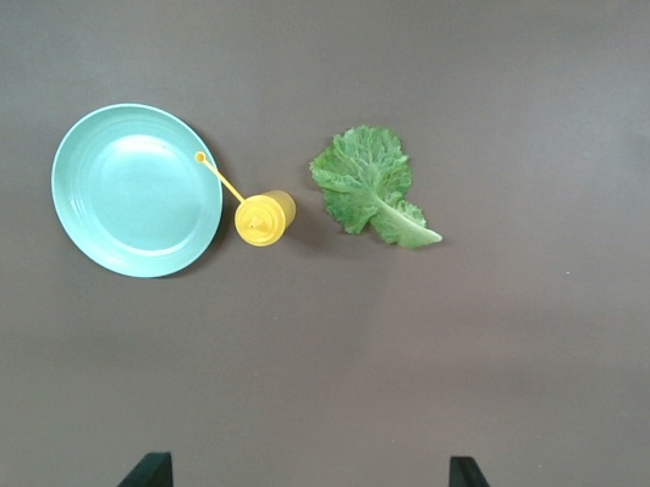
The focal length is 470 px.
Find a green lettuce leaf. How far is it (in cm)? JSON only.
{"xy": [361, 171], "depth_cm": 55.3}
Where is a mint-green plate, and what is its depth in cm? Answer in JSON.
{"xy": [138, 204], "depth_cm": 57.2}
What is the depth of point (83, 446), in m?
0.66
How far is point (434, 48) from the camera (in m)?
0.54
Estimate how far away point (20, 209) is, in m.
0.58
